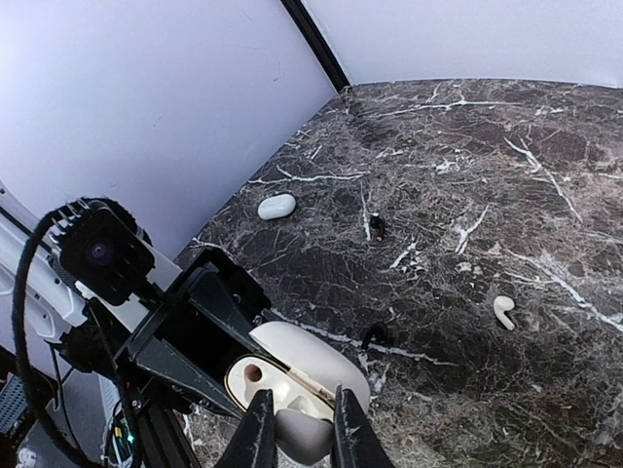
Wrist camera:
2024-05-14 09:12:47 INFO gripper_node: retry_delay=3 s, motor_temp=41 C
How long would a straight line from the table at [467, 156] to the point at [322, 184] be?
226 mm
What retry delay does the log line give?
The retry delay is 3 s.
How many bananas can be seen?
There are no bananas in view.
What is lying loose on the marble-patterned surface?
A white earbud, a rounded white object and small black items.
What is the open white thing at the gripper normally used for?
It is normally used to store and charge wireless earbuds.
